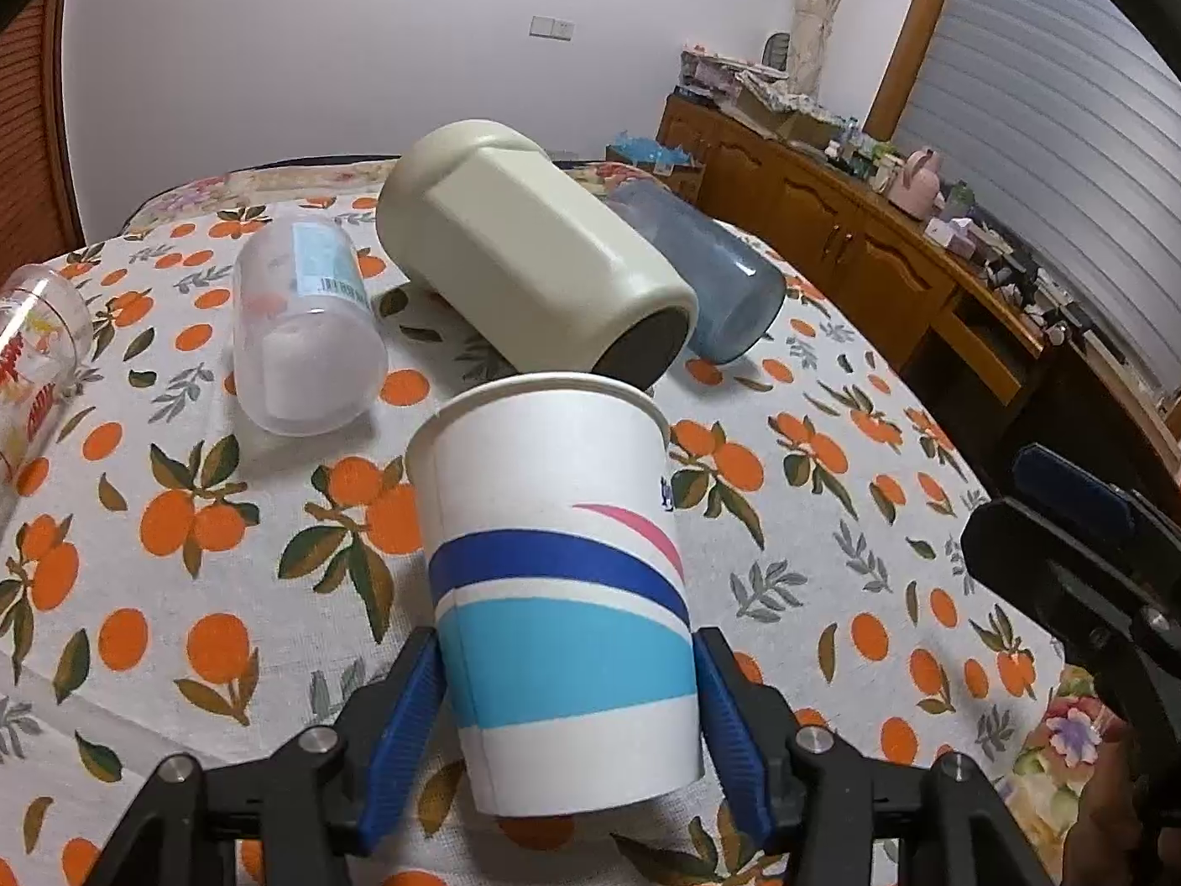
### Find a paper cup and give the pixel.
(561, 587)

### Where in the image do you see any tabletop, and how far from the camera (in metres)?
(867, 553), 0.201 m

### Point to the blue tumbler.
(708, 276)

